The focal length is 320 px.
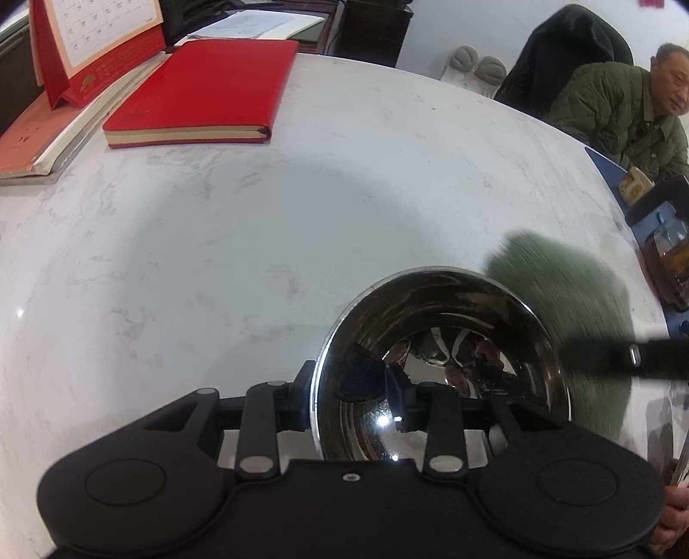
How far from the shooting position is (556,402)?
0.126m

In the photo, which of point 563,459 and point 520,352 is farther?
point 520,352

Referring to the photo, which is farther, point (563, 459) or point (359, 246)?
point (359, 246)

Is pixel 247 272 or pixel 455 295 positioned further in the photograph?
pixel 247 272

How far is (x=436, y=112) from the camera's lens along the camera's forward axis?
0.344 m

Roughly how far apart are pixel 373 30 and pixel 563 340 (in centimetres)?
162.6

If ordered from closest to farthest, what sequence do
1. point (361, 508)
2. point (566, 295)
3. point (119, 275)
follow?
point (361, 508)
point (119, 275)
point (566, 295)

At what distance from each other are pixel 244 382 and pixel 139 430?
0.353 feet

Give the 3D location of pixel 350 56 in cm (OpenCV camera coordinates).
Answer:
(-0.5, -124.4, 132.1)

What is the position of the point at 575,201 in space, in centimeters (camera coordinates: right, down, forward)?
(29.2, -12.4, 33.0)

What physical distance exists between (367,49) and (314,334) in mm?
1661

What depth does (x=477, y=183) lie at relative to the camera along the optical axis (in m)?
0.290

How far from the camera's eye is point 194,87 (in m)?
0.257

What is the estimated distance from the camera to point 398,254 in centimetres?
22.9

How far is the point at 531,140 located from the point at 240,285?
1.446ft

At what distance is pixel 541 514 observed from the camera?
40 millimetres

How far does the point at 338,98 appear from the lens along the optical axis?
1.047 feet

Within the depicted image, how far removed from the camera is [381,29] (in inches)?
45.19

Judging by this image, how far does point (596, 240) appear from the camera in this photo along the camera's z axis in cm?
30.3

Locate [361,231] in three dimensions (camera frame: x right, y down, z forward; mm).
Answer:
(7, -48, 232)

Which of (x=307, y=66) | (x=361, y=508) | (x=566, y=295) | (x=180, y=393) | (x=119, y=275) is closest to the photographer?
(x=361, y=508)

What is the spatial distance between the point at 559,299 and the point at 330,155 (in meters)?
0.242

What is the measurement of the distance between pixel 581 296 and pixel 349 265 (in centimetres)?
22.8
